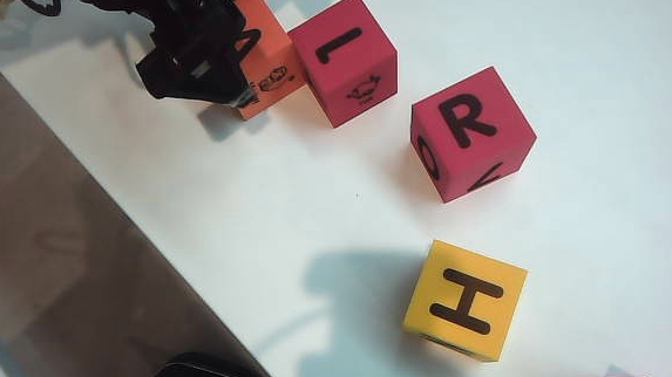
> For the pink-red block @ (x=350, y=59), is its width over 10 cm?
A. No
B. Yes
A
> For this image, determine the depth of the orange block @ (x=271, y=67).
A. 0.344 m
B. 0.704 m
A
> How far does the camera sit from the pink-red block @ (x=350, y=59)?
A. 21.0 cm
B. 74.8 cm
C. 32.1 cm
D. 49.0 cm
C
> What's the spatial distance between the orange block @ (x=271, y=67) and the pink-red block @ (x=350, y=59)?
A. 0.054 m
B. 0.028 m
A
